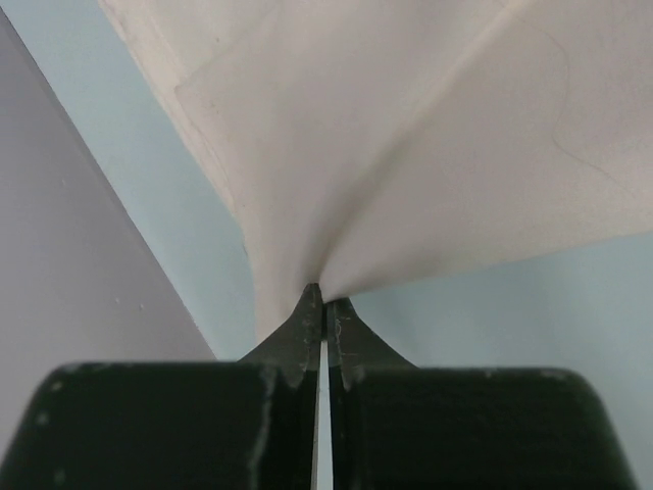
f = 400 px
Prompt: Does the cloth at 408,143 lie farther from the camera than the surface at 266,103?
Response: nope

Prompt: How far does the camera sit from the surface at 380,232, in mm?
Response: about 165mm

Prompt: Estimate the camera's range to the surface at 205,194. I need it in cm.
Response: about 21.1cm

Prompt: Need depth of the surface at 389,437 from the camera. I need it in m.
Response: about 0.031m

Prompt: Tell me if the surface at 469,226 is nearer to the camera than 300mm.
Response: yep

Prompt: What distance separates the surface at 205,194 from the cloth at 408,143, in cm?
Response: about 11.3cm

